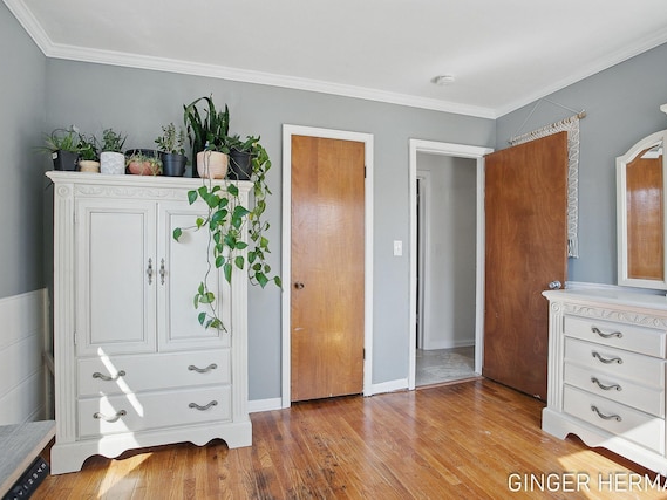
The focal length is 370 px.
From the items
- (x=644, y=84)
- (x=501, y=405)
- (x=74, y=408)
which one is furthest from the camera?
(x=501, y=405)

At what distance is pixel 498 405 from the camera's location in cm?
278

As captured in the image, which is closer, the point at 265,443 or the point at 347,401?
the point at 265,443

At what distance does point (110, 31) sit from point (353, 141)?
5.63ft

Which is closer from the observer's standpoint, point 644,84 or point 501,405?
point 644,84

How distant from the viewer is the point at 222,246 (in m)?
2.03

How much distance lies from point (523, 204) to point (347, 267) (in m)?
1.49

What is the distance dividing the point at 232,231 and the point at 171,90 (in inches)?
47.5

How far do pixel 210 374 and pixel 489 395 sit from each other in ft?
7.27

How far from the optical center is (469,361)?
3.92m

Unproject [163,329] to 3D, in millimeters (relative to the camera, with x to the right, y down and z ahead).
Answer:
(-945, 443, 2018)

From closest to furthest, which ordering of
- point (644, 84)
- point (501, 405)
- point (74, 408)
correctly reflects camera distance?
point (74, 408)
point (644, 84)
point (501, 405)

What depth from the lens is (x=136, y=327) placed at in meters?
1.97

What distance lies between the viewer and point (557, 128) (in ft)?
9.22

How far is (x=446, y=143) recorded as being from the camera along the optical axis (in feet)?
10.6

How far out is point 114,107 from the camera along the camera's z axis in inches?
93.4

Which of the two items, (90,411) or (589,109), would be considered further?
(589,109)

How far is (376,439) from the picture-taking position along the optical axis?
2.26 metres

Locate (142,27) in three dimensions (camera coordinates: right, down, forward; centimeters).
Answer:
(-110, -128, 209)

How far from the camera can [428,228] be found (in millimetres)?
4416

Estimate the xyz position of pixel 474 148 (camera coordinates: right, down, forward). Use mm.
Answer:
(1271, -923, 3342)

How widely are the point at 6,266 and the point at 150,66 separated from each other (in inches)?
59.4

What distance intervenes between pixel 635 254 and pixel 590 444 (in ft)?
3.82
